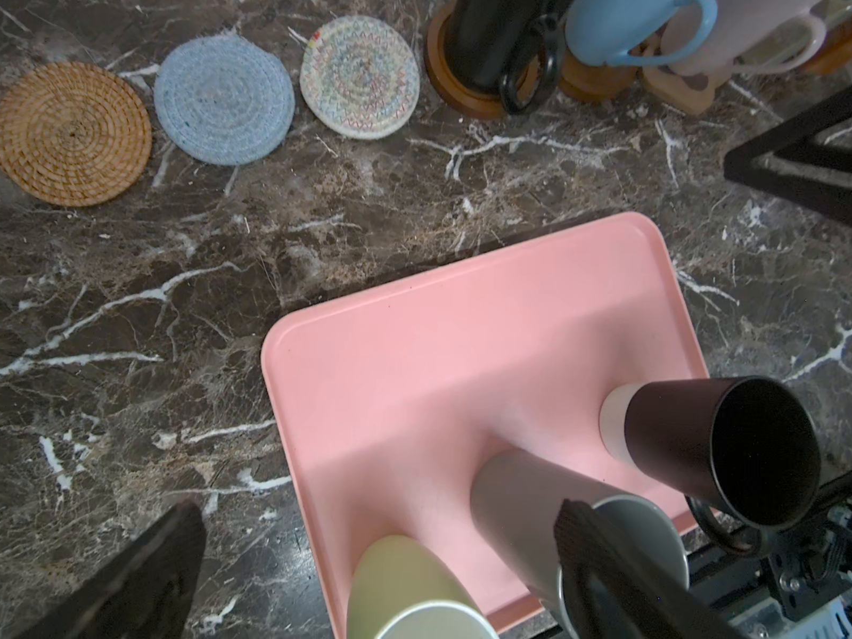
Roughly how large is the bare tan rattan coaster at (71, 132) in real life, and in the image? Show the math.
Actual size ≈ 10.6 cm
Edge pixels: (40, 198), (106, 70)
Size in pixels = sqrt((106 - 40)^2 + (198 - 70)^2) = 144 px
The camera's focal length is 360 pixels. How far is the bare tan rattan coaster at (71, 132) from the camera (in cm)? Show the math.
Depth = focal length * actual size / size in pixels = 360 * 10.6 / 144 = 26.5 cm
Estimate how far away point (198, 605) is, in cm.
25.7
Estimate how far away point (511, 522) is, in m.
0.235
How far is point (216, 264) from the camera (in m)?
0.284
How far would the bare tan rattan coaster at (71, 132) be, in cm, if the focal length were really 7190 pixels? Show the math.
Depth = focal length * actual size / size in pixels = 7190 * 10.6 / 144 = 529.3 cm
